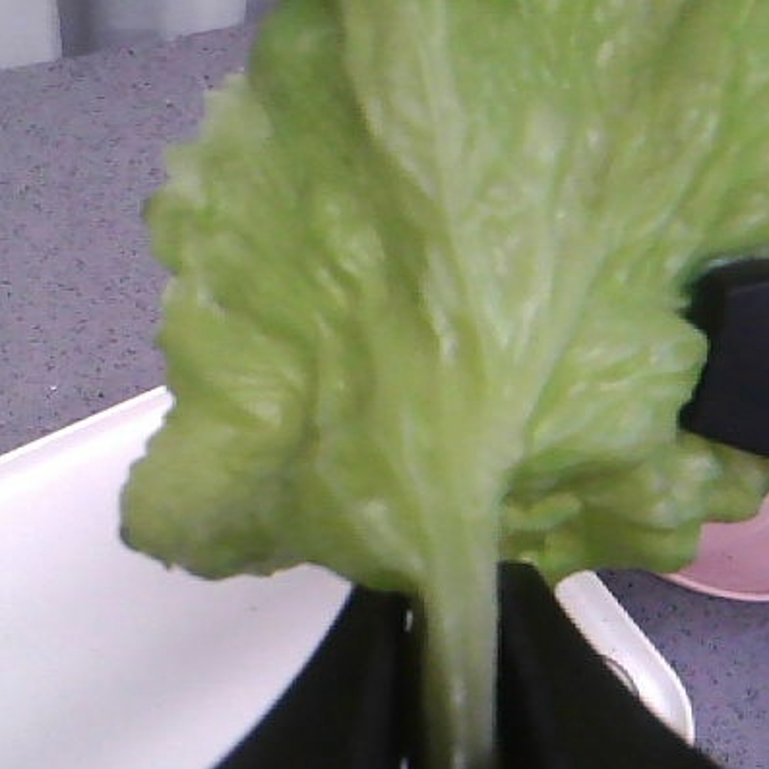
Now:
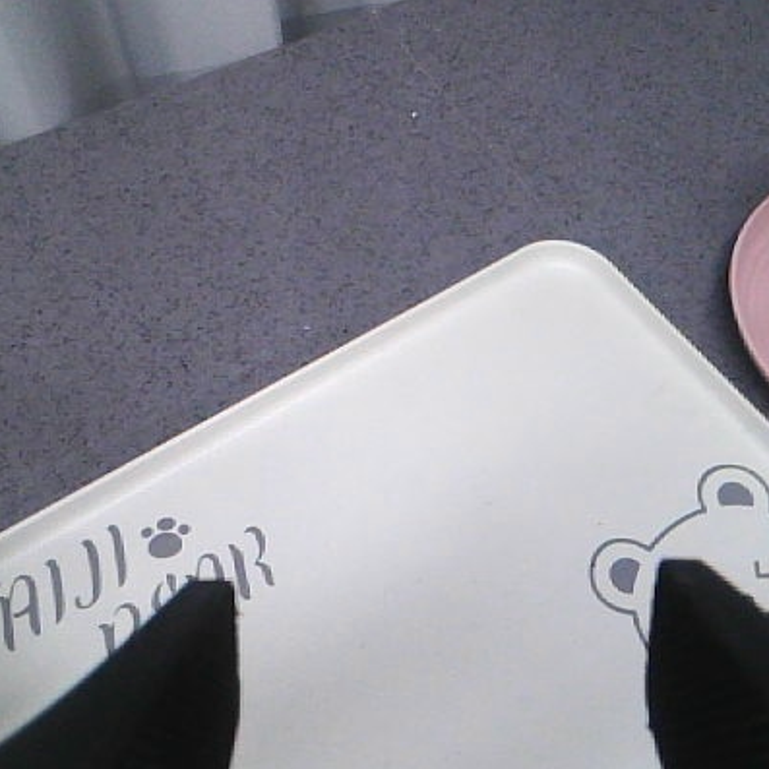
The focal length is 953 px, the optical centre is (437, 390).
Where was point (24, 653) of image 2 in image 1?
out of view
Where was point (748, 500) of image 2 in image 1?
hidden
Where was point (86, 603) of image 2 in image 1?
out of view
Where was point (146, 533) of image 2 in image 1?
out of view
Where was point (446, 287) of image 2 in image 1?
hidden
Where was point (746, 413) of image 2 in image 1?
hidden
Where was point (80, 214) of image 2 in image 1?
out of view
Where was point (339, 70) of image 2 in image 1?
[124, 97]
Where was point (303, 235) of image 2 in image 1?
[60, 278]
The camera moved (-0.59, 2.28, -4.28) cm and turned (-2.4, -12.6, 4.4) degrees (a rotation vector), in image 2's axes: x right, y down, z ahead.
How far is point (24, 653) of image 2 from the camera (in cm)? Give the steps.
Match in image 1: out of view, so can't triangulate
Depth by eye ≈ 40.3 cm
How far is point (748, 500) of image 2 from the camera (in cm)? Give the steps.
Match in image 1: hidden, so can't triangulate
Depth by eye ≈ 45.0 cm
